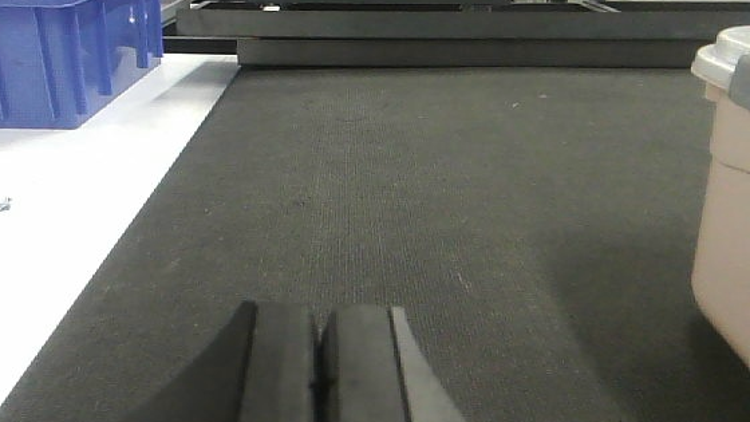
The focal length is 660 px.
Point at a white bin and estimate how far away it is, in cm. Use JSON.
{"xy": [721, 265], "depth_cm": 32.9}
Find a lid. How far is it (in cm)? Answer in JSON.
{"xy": [721, 63], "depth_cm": 31.2}
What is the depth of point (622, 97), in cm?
83.7
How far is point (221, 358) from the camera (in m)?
0.10
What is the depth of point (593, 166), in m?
0.61
